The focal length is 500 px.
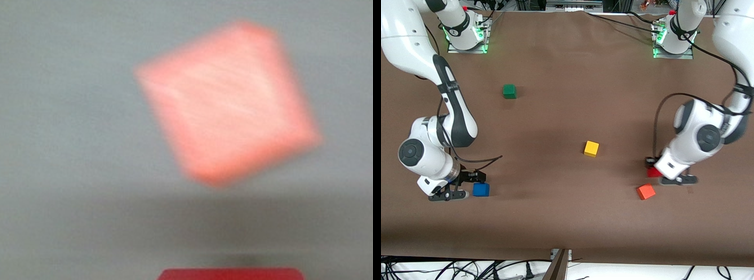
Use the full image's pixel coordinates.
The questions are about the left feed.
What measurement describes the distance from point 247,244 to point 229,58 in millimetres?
99

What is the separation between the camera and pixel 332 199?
24.4 centimetres

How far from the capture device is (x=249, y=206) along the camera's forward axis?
24.7 centimetres

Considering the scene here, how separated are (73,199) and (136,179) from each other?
32 mm

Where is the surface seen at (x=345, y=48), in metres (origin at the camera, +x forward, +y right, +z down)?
(0.244, 0.078, -0.045)

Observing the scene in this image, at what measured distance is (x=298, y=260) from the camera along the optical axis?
0.804ft

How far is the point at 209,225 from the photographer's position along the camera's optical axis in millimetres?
249

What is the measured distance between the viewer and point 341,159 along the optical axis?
0.801ft

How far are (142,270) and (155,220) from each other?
0.03 m

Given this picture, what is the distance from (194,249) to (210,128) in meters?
0.08

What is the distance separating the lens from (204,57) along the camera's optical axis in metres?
0.20

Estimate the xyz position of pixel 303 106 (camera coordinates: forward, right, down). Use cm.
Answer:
(24.6, 5.8, -1.7)

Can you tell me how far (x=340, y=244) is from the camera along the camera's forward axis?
9.59 inches

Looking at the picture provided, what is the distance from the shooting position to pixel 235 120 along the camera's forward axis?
0.20m

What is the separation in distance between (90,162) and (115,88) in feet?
0.12

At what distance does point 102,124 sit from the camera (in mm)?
253

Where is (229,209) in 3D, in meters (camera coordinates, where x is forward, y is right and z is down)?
(0.248, 0.021, 0.035)

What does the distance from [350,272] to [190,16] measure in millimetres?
150
